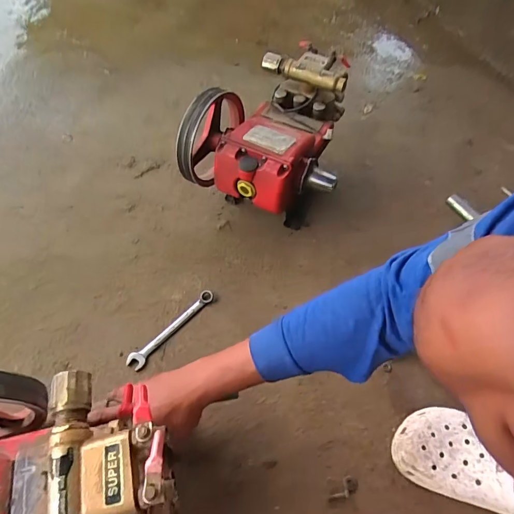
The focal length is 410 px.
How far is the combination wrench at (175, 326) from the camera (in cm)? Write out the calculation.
Opposite edges: (129, 366), (209, 290)
Real span across the view ~ 18.7 cm
Span in pixels = sqrt((209 - 129)**2 + (366 - 290)**2) = 110 px
Distance = focal length * real span / span in pixels = 410 * 18.7 / 110 = 69.7 cm
